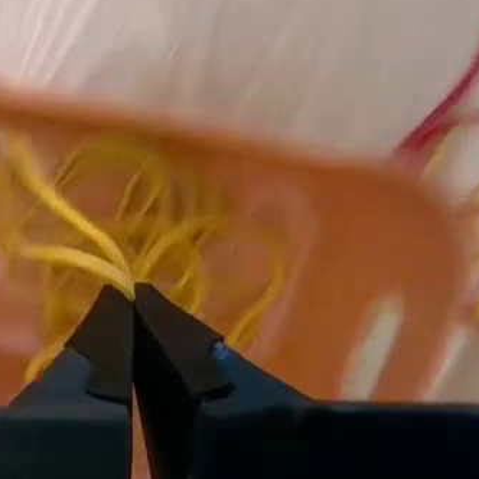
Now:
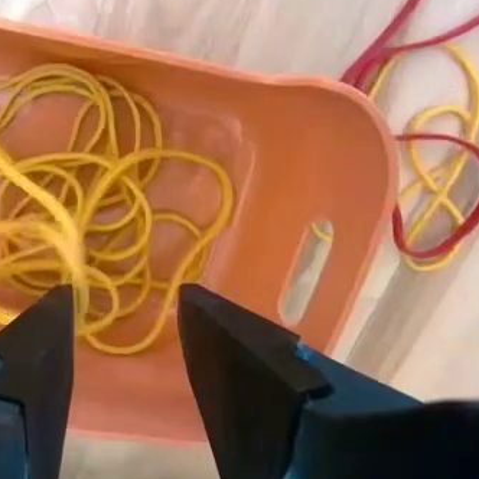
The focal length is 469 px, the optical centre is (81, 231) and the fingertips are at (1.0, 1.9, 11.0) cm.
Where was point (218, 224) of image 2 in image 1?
[272, 293]
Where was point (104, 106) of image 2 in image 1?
[156, 177]
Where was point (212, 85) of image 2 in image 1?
[267, 160]
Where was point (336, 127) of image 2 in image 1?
[390, 208]
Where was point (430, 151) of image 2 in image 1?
out of view
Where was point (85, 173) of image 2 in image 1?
[137, 239]
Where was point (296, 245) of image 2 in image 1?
[359, 319]
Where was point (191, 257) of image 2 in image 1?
[245, 322]
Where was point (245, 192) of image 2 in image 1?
[301, 264]
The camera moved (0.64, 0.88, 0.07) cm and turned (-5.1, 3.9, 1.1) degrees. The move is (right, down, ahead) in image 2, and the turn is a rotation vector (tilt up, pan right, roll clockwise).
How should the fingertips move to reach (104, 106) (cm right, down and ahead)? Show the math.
Same point in image 1: (156, 177)
Lens distortion: small
With the camera's turn undone = (156, 177) rotated by (5.1, -3.9, -1.1) degrees = (123, 134)
Shift in y = 134 - 106 = 28 px
Pixels from centre = 134 - 231 = -97 px
Depth = (focal length * move down - pixels from centre * move ahead) / shift = (469 * 0.88 - (-97) * 0.07) / 28 = (412.72 - (-6.79)) / 28 = 419.51 / 28 = 15.0 cm
Right of the camera = (x - centre x) * depth / focal length = (104 - 81) * 15.0 / 469 = 0.7 cm
Down from the camera = (y - centre y) * depth / focal length = (106 - 231) * 15.0 / 469 = -4.0 cm
Offset = (right, down, depth) - fingertips = (0.7, -4.0, 15.0) - (1.0, 1.9, 11.0) = (-0.3, -5.9, 4.0) cm
Between the fingers? no
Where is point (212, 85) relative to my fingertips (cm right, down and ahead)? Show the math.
Same point in image 1: (267, 160)
Lens distortion: small
With the camera's turn undone = (267, 160) rotated by (5.1, -3.9, -1.1) degrees = (232, 116)
Shift in y = 116 - 85 = 31 px
Pixels from centre = 116 - 231 = -115 px
Depth = (focal length * move down - pixels from centre * move ahead) / shift = (469 * 0.88 - (-115) * 0.07) / 31 = (412.72 - (-8.05)) / 31 = 420.77 / 31 = 13.6 cm
Right of the camera = (x - centre x) * depth / focal length = (212 - 81) * 13.6 / 469 = 3.8 cm
Down from the camera = (y - centre y) * depth / focal length = (85 - 231) * 13.6 / 469 = -4.2 cm
Offset = (right, down, depth) - fingertips = (3.8, -4.2, 13.6) - (1.0, 1.9, 11.0) = (2.8, -6.1, 2.6) cm
Between the fingers? no
